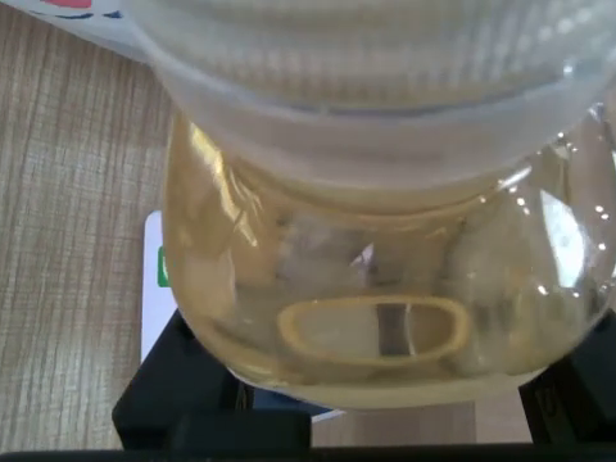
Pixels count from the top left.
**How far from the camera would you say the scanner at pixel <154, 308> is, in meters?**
Looks like 0.185 m.

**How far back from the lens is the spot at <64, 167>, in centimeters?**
Roughly 17.9 cm.

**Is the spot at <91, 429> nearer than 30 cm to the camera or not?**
Yes

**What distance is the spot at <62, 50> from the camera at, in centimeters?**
The camera is 18.3 cm from the spot at <62, 50>.

